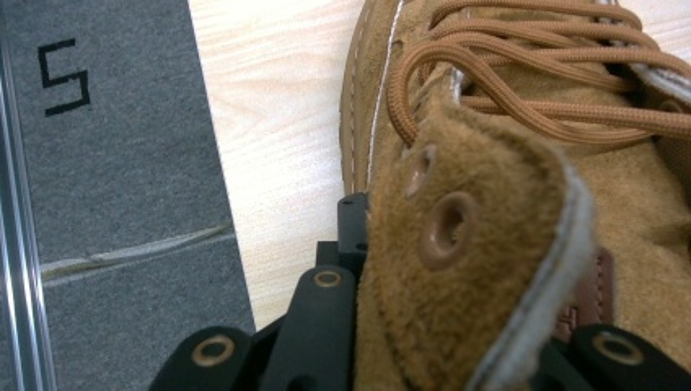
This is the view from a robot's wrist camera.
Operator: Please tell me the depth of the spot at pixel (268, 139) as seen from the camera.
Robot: About 19.4 cm
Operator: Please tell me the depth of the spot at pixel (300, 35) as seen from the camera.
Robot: About 20.4 cm
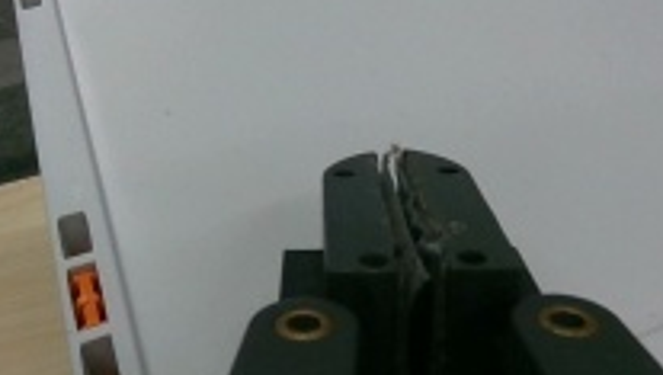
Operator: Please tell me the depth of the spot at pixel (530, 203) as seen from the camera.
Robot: About 12.5 cm
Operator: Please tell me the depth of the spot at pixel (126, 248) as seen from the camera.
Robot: About 12.1 cm
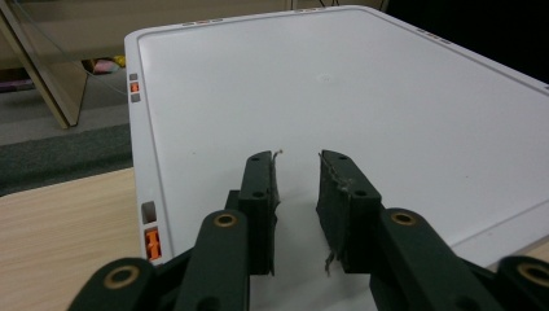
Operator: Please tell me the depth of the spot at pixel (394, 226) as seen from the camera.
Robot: About 6.5 cm
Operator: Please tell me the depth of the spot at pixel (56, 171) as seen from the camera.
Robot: About 116.3 cm
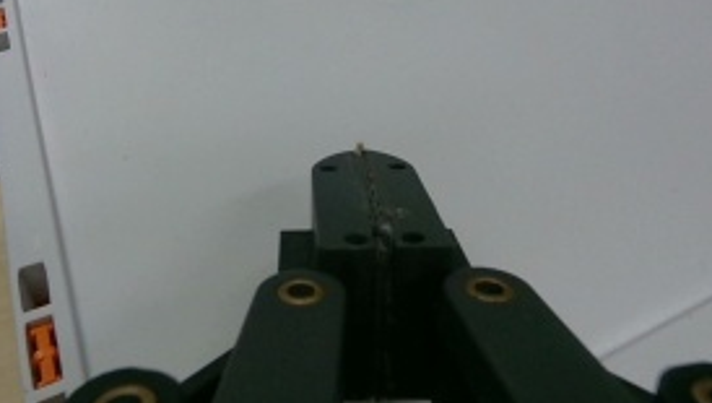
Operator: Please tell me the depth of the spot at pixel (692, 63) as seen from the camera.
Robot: About 16.0 cm
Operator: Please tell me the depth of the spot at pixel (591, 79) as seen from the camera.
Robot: About 15.5 cm
